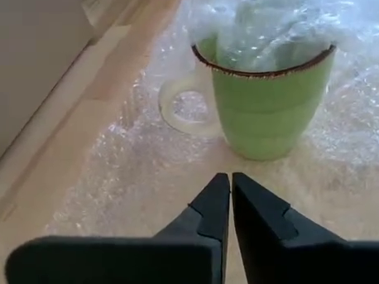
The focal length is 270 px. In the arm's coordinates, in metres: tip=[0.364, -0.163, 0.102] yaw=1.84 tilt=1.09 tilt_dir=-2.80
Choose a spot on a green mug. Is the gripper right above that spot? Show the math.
Green mug: pixel (269, 98)
Going straight down, the gripper lands at: (230, 260)
Error right in the image: about 0.030 m
Error up in the image: about 0.060 m
Image right, in the arm's axes = (cos(yaw), sin(yaw)) = (cos(1.84), sin(1.84)) = (-0.266, 0.964)
Image up, in the arm's axes = (-sin(yaw), cos(yaw)) = (-0.964, -0.266)
Move = error right * image right + error up * image up = 0.030 * (-0.266, 0.964) + 0.060 * (-0.964, -0.266) = (-0.066, 0.013) m
Goal = tip + move = (0.364, -0.163) + (-0.066, 0.013) = (0.298, -0.150) m
Length of the move = sqrt((-0.066)^2 + 0.013^2) = 0.067 m
Lined up (within 0.02 m)? 0.067 >= 0.02, so no
